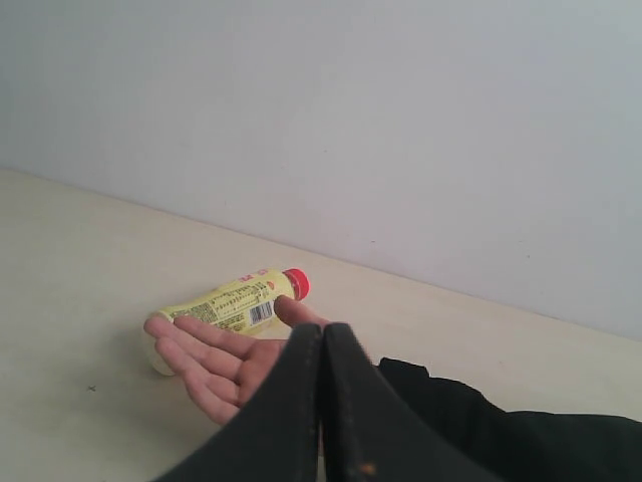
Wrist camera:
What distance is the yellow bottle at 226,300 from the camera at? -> 51.5 centimetres.
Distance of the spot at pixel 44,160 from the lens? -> 85.6 centimetres.
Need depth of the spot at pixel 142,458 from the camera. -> 39.7 centimetres.
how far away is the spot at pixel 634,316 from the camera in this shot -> 66.1 centimetres.
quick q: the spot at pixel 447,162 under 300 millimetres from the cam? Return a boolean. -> False
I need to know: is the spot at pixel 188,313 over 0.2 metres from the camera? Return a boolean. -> True
